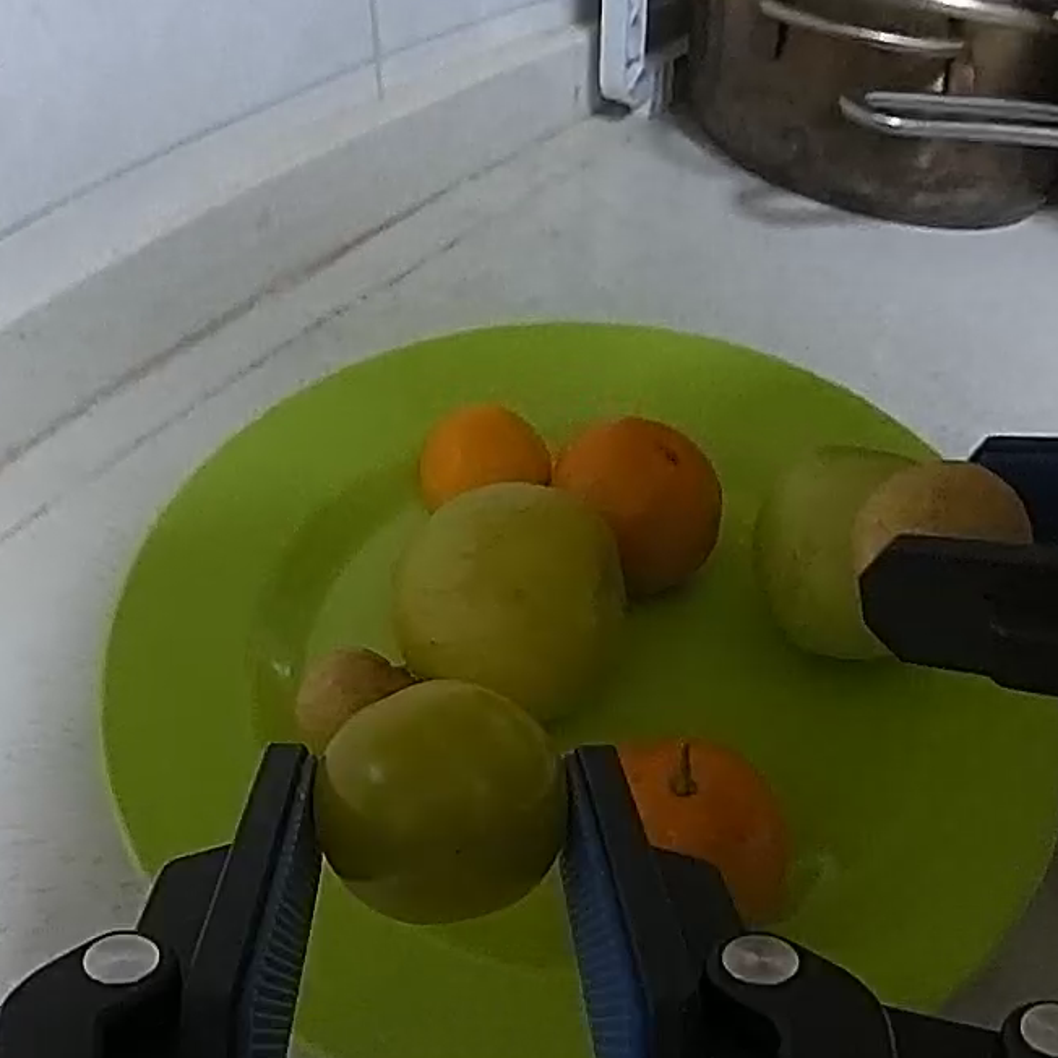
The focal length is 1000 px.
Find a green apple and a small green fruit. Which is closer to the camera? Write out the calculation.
Green apple: pixel (813, 554), depth ≈ 20.0 cm
Small green fruit: pixel (440, 799), depth ≈ 10.3 cm
Comparison: 10.3 < 20.0
Answer: small green fruit
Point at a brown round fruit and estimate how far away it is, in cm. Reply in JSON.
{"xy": [941, 510], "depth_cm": 14.1}
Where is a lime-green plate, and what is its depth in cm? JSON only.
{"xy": [919, 812], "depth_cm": 18.5}
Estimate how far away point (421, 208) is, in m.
0.39
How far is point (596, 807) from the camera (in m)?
0.10
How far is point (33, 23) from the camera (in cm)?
24.7
